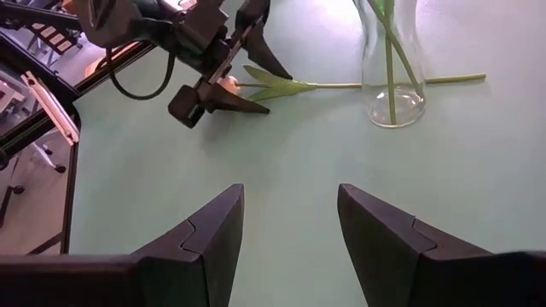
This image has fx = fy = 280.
alignment move for the leaf near x=260, y=75 in centimeters? Left by 2.6cm, up by 2.2cm.
How much farther forward along the tool axis is the stem near x=393, y=122 than the fingertips in centimeters? 16.7cm.
Relative to my fingertips, how far to the side is the stem near x=393, y=122 in centimeters? Right by 10.7cm.
